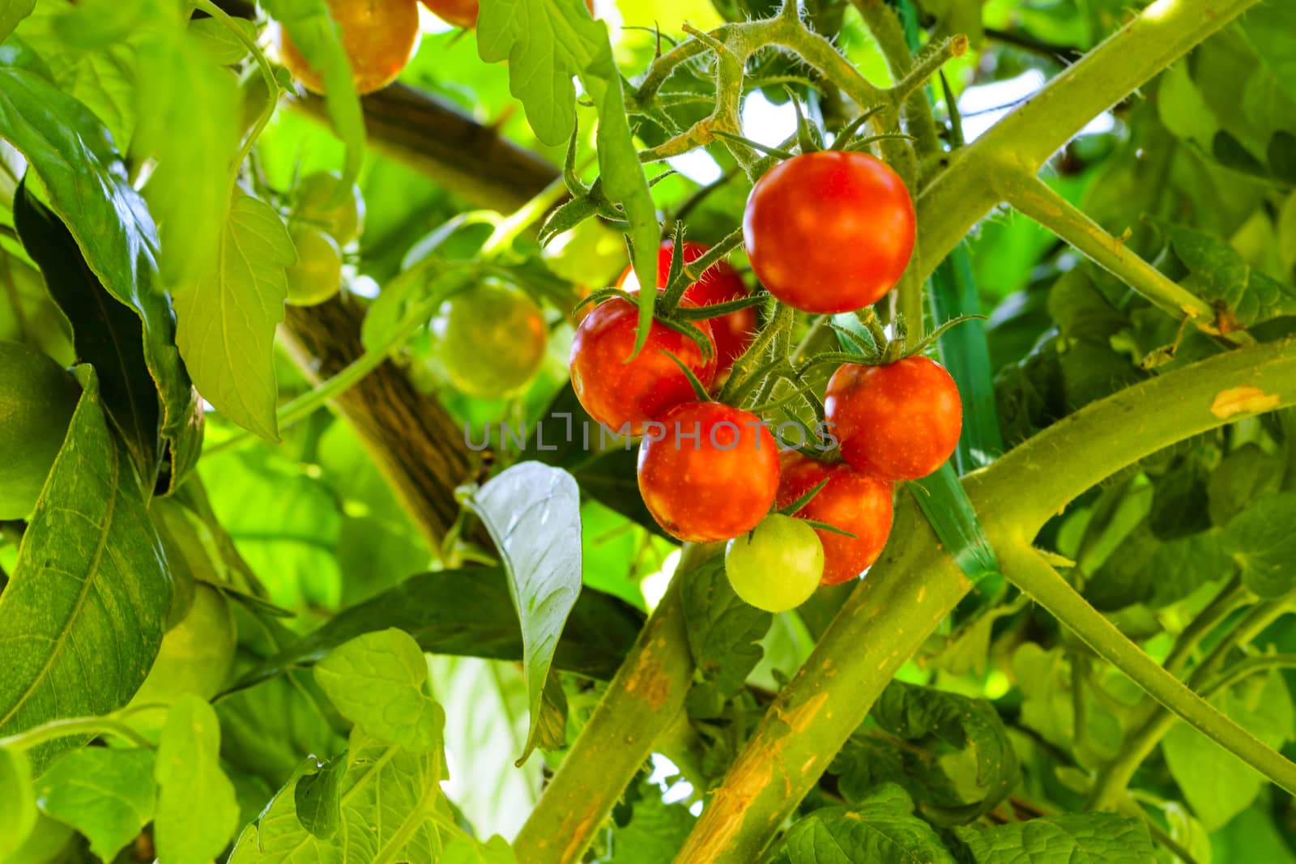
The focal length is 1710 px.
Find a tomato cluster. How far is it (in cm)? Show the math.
Pixel: (727, 446)
Endpoints: (743, 597), (820, 155)
Span in pixels = √((820 - 743)² + (597 - 155)²) = 449 px
Actual span ≈ 8.2 cm
Distance from the camera = focal length × actual span / span in pixels = 1710 × 8.2 / 449 = 31.2 cm
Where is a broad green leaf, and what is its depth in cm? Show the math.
Pixel: (473, 626)
Endpoints: (248, 673), (641, 622)
Span in pixels = √((641 - 248)² + (673 - 622)²) = 396 px
Actual span ≈ 9.3 cm
Distance from the camera = focal length × actual span / span in pixels = 1710 × 9.3 / 396 = 40.2 cm
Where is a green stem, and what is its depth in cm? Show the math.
Pixel: (1099, 244)
Endpoints: (998, 171), (1213, 329)
Span in pixels = √((1213 - 998)² + (329 - 171)²) = 267 px
Actual span ≈ 5.4 cm
Distance from the camera = focal length × actual span / span in pixels = 1710 × 5.4 / 267 = 34.6 cm
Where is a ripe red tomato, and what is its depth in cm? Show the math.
Pixel: (829, 231)
Endpoints: (744, 242), (914, 218)
Span in pixels = √((914 - 744)² + (242 - 218)²) = 172 px
Actual span ≈ 2.9 cm
Distance from the camera = focal length × actual span / span in pixels = 1710 × 2.9 / 172 = 28.8 cm
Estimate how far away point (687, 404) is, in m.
0.311
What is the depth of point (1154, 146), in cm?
52.3
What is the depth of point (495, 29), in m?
0.286
